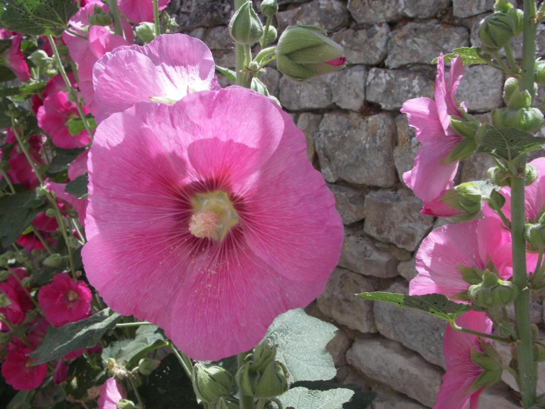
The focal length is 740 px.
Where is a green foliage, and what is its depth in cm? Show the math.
Pixel: (74, 336)
Opposite edges: (32, 357), (118, 314)
Apparent size = sqrt((118 - 32)^2 + (357 - 314)^2) = 96 px
Physical size: about 6.9 cm
Distance = focal length * physical size / apparent size = 740 * 6.9 / 96 = 53.2 cm
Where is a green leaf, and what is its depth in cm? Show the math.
Pixel: (422, 303)
Opposite edges: (356, 294), (472, 308)
Apparent size = sqrt((472 - 356)^2 + (308 - 294)^2) = 117 px
Physical size: about 5.6 cm
Distance = focal length * physical size / apparent size = 740 * 5.6 / 117 = 35.4 cm
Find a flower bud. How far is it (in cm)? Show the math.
Pixel: (308, 52)
Opposite edges: (276, 48), (345, 58)
Apparent size = sqrt((345 - 276)^2 + (58 - 48)^2) = 70 px
Physical size: about 3.2 cm
Distance = focal length * physical size / apparent size = 740 * 3.2 / 70 = 33.8 cm
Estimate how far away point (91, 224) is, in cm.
30.1
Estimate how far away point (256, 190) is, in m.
0.296
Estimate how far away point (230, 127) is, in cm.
28.2
